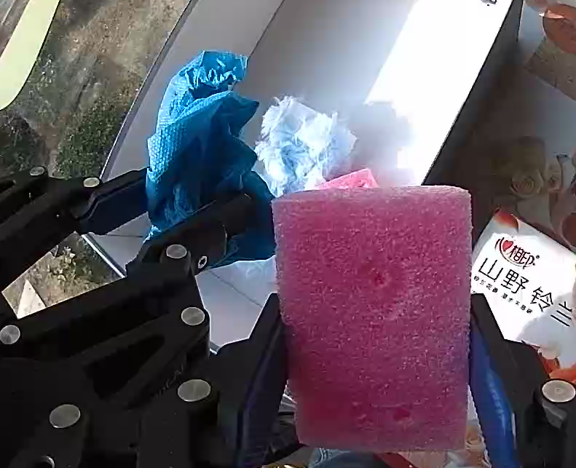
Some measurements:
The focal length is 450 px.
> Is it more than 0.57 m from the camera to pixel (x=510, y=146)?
no
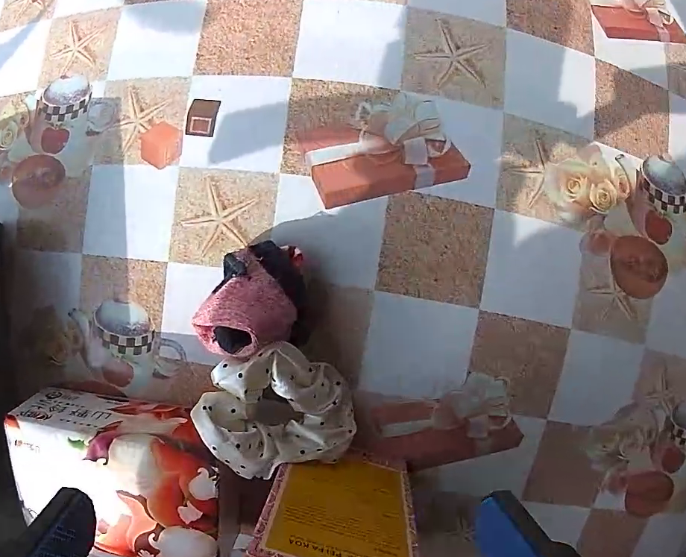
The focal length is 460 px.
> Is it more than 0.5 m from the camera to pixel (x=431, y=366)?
no
